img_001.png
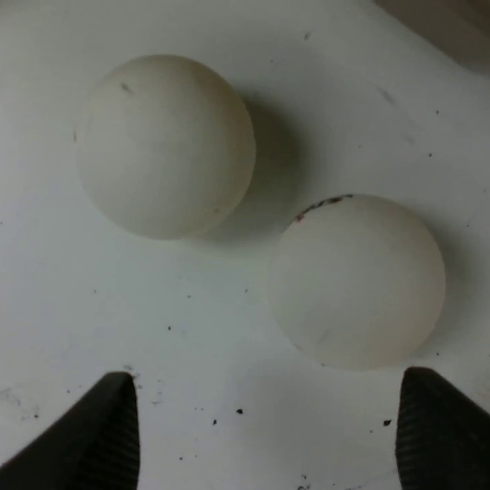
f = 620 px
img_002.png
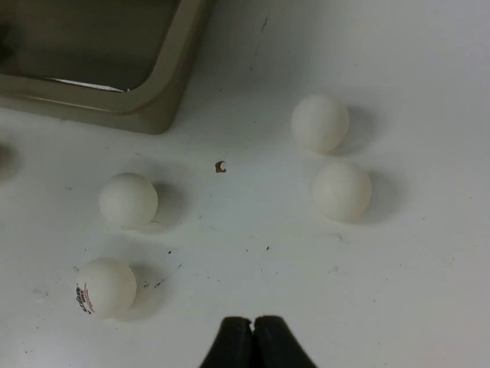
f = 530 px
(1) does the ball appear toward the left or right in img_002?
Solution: right
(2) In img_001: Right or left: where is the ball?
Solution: left
